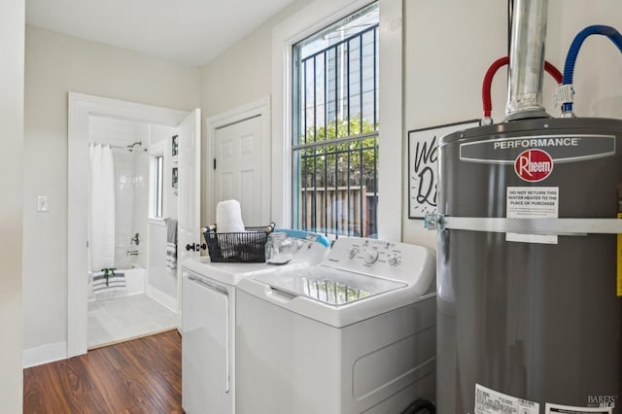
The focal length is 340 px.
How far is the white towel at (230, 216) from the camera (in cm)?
203.1
